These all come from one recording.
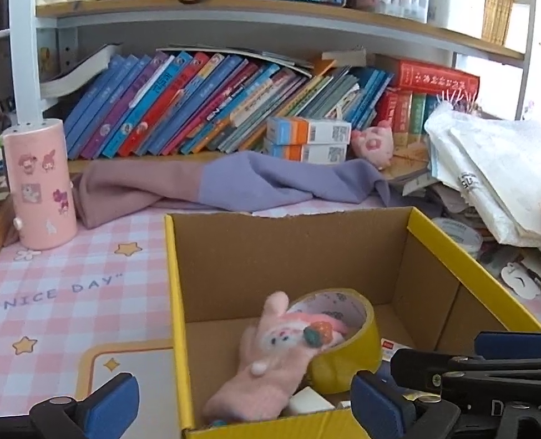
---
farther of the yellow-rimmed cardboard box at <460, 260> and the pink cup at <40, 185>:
The pink cup.
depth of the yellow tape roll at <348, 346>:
28.0 cm.
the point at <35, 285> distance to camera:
41.7 cm.
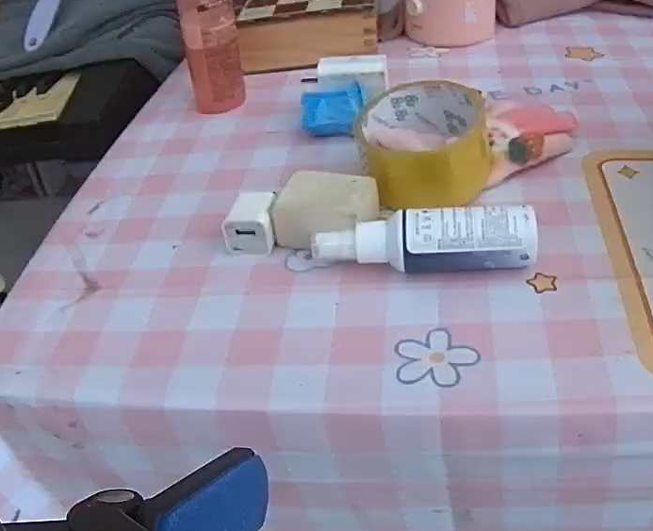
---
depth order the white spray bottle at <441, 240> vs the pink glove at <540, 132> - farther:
The pink glove.
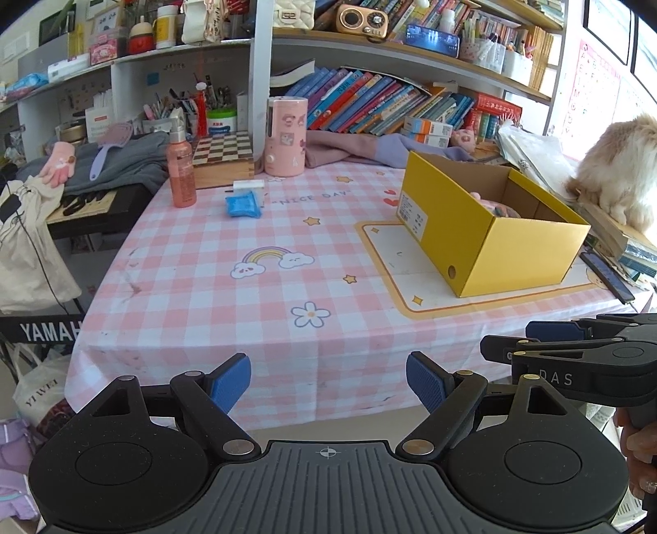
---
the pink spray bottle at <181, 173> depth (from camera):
42.9 cm.
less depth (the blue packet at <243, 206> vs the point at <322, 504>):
The point at <322, 504>.
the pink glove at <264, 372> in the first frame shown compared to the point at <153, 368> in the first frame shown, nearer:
The pink glove at <264, 372> in the first frame shown.
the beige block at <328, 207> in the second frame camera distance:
38.5 cm.
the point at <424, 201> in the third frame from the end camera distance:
67.9 cm.
